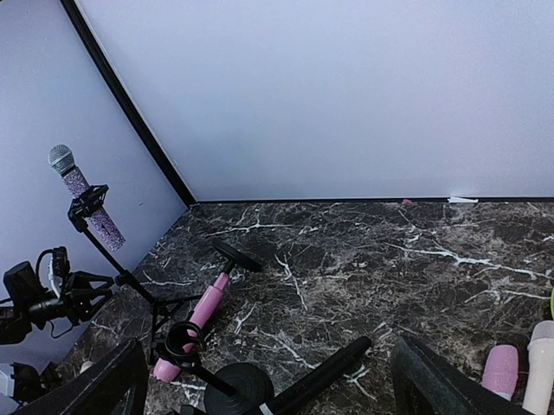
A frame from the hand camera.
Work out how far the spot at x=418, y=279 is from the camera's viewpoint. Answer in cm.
42.1

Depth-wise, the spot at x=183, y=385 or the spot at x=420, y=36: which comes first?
spot at x=420, y=36

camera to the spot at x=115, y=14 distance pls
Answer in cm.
61.4

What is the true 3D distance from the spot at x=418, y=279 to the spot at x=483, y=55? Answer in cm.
37.5

